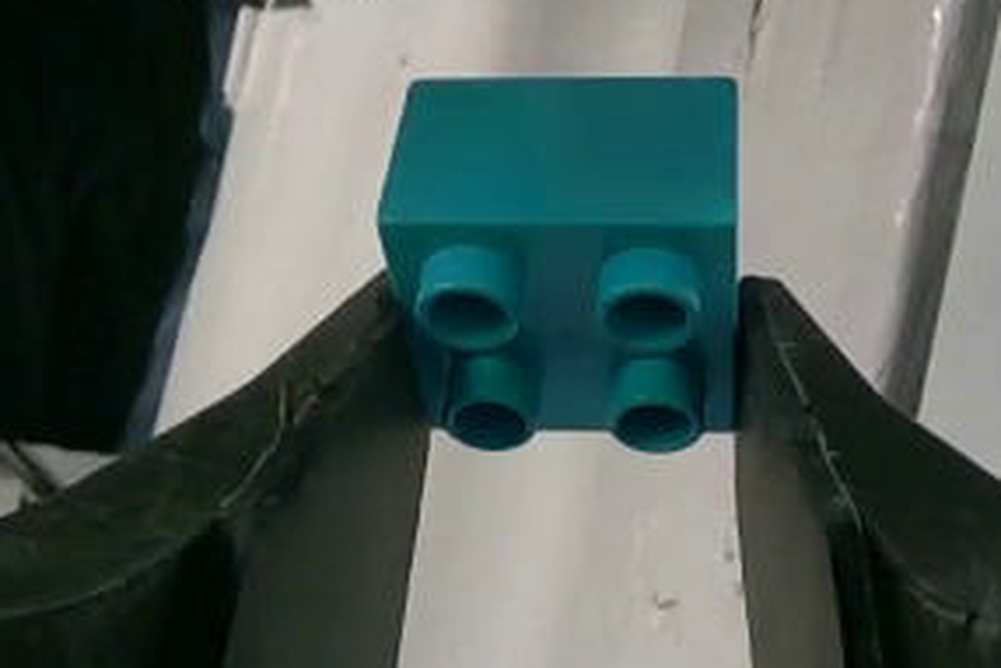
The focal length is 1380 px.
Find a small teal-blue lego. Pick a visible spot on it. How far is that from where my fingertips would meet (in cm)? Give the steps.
Where the fingertips would meet: at (579, 306), depth ≈ 14.9 cm
Small teal-blue lego: at (558, 211), depth ≈ 11.8 cm
Ahead = object depth - fingertip depth = 11.8 - 14.9 = -3.1 cm
Right of the fingertips ≈ -0.1 cm
Down from the fingertips ≈ -1.2 cm
Total distance = √(ahead² + right² + down²) = √((-3.1)² + (-0.1)² + (-1.2)²) = 3.3 cm
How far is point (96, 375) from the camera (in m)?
0.92
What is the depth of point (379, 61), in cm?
74.3
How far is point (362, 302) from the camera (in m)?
0.13
